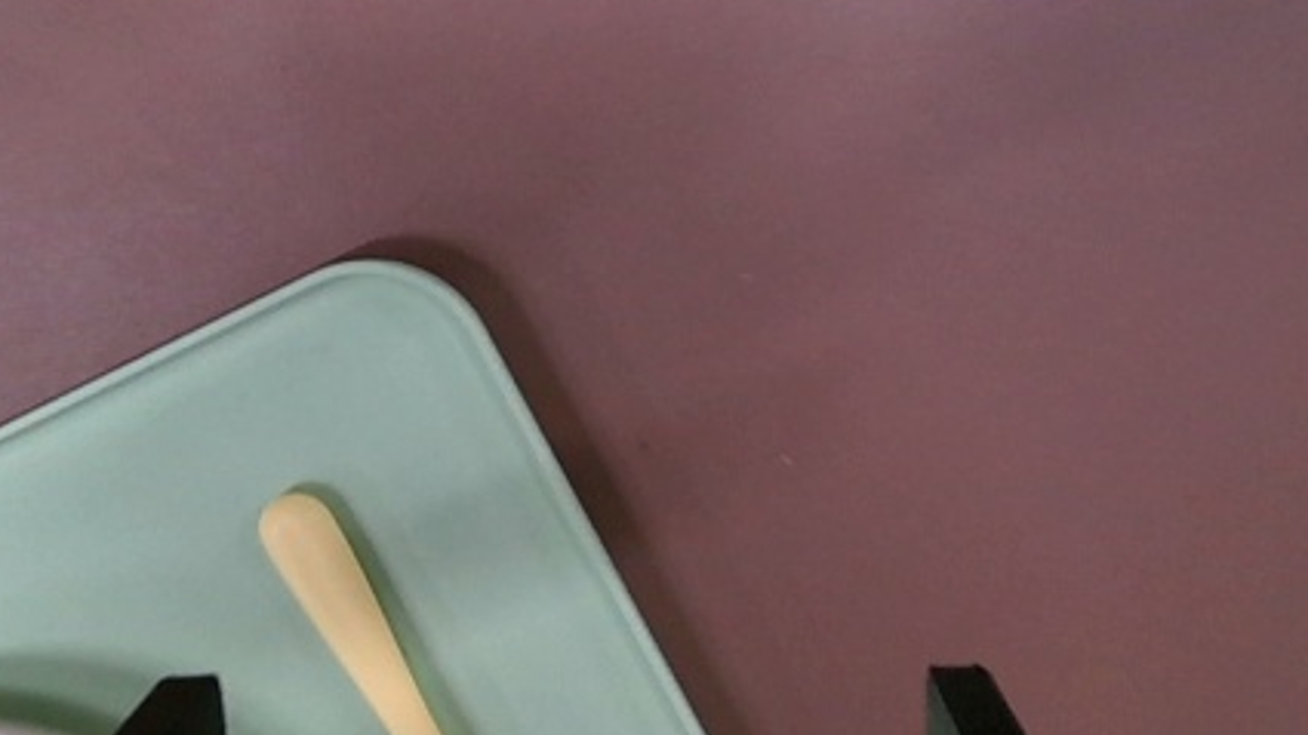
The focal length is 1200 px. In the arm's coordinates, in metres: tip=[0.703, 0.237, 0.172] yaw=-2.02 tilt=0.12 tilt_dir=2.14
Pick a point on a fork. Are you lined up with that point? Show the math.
Fork: pixel (404, 715)
Where the gripper would land: (651, 331)
Error right in the picture ≈ -0.076 m
Error up in the picture ≈ -0.119 m
Picture right, in the arm's axes = (cos(yaw), sin(yaw)) = (cos(-2.02), sin(-2.02)) = (-0.434, -0.901)
Picture up, in the arm's axes = (-sin(yaw), cos(yaw)) = (0.901, -0.434)
Move = error right * picture right + error up * picture up = -0.076 * (-0.434, -0.901) + (-0.119) * (0.901, -0.434) = (-0.074, 0.120) m
New position = tip + move = (0.703, 0.237) + (-0.074, 0.120) = (0.629, 0.357) m
Length of the move = sqrt((-0.074)^2 + 0.120^2) = 0.141 m
Lined up (within 0.02 m)? 0.141 >= 0.02, so no
